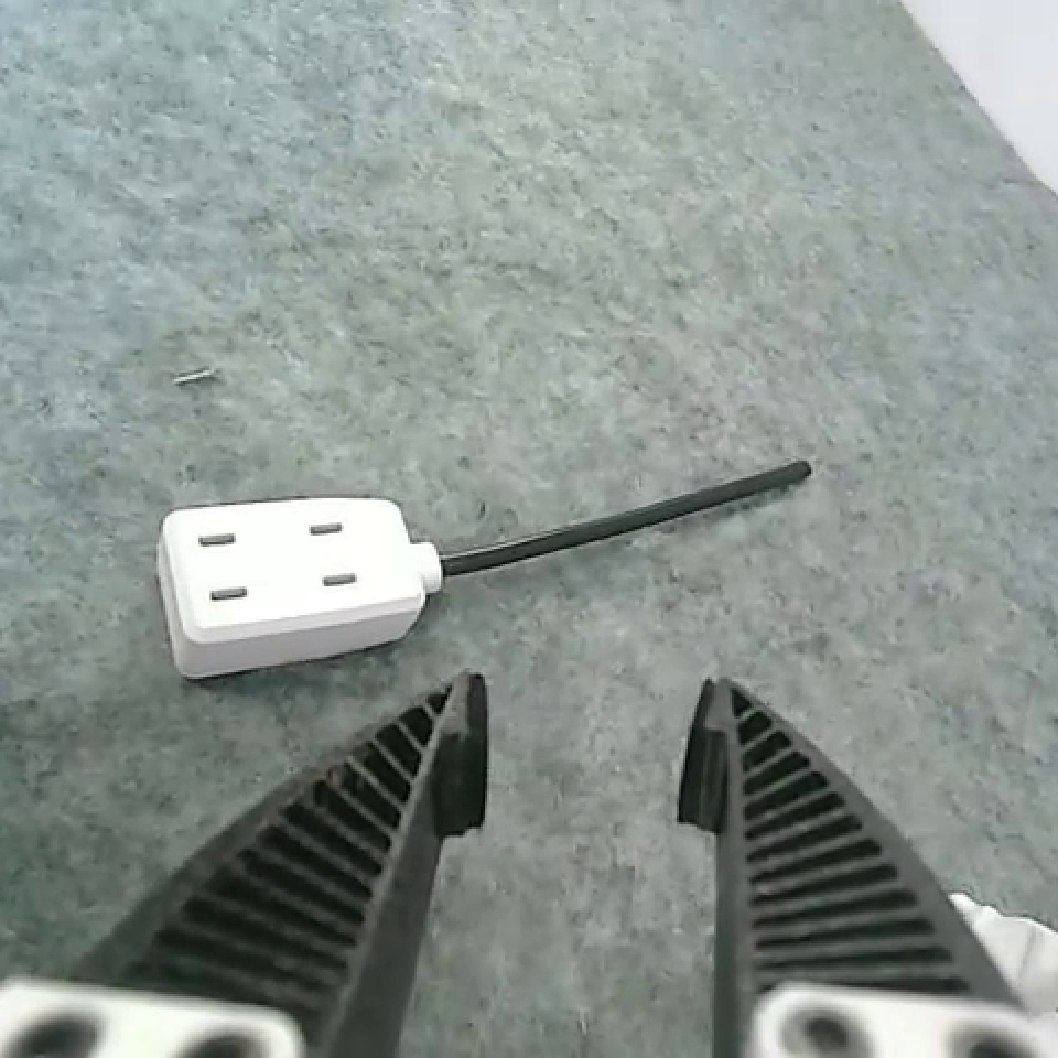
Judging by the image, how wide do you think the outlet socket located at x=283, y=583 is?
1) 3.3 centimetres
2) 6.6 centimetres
1
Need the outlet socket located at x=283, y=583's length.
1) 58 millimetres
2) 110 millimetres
1
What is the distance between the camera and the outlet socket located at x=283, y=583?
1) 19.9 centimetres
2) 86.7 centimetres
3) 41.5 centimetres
1
